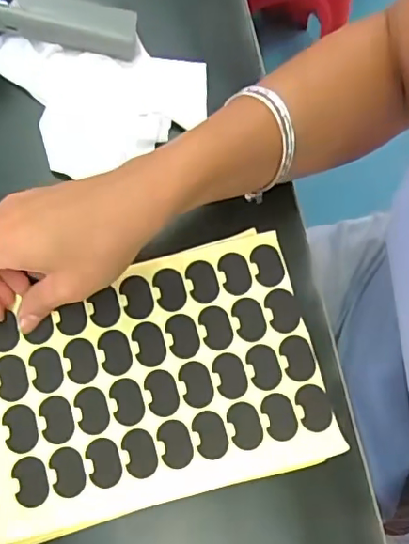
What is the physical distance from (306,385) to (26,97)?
284mm

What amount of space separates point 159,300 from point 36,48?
20.8cm

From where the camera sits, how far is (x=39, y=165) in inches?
15.46

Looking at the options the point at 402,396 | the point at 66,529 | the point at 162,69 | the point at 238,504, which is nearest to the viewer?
the point at 66,529

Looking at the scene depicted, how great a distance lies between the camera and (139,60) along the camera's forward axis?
0.426m

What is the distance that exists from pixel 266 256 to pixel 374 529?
182mm

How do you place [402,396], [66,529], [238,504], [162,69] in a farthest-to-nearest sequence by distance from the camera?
[162,69], [402,396], [238,504], [66,529]

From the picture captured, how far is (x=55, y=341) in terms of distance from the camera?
1.114 feet

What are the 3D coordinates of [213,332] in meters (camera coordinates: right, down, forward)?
(0.006, 0.040, 0.349)

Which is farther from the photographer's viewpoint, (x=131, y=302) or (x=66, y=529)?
(x=131, y=302)

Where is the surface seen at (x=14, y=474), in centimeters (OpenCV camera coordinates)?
(-11.2, 12.0, 30.6)

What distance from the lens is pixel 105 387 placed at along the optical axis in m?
0.330

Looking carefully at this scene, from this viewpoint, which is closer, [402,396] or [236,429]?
[236,429]

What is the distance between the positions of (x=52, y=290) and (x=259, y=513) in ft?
0.615

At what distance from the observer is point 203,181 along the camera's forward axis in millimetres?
316

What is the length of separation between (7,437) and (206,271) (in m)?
0.162

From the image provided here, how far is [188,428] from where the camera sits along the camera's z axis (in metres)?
0.325

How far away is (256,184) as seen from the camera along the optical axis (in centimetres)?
35.2

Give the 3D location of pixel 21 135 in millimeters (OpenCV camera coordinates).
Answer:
(-131, -93, 399)

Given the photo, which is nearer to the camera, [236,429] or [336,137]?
[236,429]

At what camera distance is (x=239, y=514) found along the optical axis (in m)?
0.333

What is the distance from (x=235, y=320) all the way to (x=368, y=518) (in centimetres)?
14.4

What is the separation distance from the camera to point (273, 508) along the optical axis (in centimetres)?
32.9
